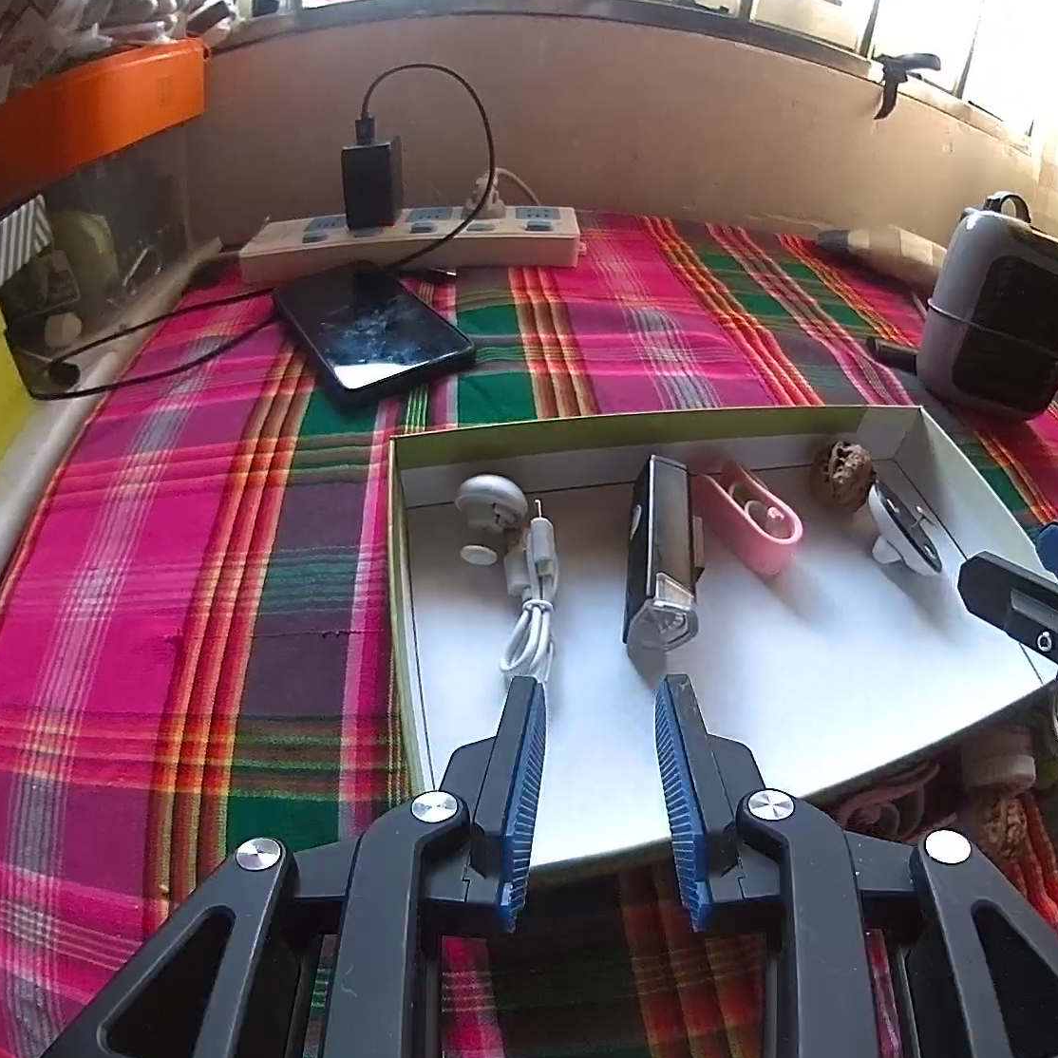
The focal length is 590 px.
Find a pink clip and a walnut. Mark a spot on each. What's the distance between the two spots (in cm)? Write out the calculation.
Pink clip: pixel (753, 522), depth ≈ 20.6 cm
Walnut: pixel (843, 467), depth ≈ 22.5 cm
Offset across the image ≈ 5.1 cm
Depth offset = 22.5 − 20.6 = 1.9 cm
Total distance = √(offset across the image² + depth offset²) = √(5.1² + 1.9²) = 5.4 cm
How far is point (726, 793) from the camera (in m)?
0.083
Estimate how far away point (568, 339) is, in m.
0.310
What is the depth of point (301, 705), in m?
0.161
